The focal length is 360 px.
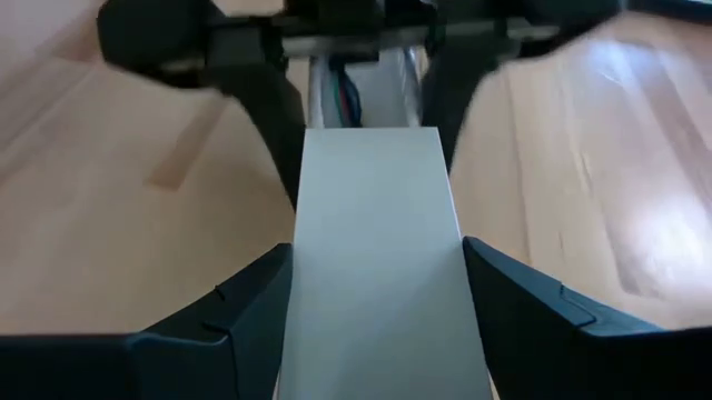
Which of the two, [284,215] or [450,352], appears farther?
[284,215]

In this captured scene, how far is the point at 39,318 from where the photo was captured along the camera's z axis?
139mm

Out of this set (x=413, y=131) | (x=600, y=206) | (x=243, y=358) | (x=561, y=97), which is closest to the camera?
(x=243, y=358)

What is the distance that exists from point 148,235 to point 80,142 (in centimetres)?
7.5

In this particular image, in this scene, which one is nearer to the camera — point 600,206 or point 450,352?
point 450,352

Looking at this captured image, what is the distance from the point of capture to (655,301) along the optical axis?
162mm

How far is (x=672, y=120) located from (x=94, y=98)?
362 millimetres

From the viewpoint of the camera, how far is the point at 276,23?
12.5 centimetres

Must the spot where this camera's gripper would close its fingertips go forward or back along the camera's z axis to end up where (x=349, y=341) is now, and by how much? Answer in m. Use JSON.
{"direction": "back", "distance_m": 0.024}

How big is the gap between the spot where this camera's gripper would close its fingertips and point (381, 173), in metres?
0.027

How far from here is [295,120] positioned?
129 millimetres

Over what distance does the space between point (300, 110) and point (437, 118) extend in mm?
50

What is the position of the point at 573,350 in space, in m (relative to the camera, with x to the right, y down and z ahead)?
(0.036, 0.025, 0.060)

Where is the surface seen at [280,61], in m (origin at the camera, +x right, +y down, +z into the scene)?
(-0.026, -0.049, 0.126)

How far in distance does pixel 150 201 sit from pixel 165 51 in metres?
0.084

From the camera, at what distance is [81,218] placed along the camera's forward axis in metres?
0.165

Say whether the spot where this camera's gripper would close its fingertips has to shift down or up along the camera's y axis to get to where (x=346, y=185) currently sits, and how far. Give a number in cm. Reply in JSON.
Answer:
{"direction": "up", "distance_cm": 2.3}

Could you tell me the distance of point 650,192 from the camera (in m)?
0.199

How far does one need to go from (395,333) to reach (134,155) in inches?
6.71

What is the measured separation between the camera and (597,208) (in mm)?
190

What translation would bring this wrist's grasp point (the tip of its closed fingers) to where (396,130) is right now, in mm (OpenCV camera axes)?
(3, -42, 10)

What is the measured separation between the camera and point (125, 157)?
18.6cm

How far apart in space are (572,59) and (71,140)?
1.082ft

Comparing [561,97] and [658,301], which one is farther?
[561,97]

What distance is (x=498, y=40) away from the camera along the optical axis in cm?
11.6

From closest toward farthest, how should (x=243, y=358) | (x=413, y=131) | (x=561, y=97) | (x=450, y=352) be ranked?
1. (x=243, y=358)
2. (x=450, y=352)
3. (x=413, y=131)
4. (x=561, y=97)

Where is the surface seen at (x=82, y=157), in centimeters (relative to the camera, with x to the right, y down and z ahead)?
(-14.1, -2.3, 18.5)
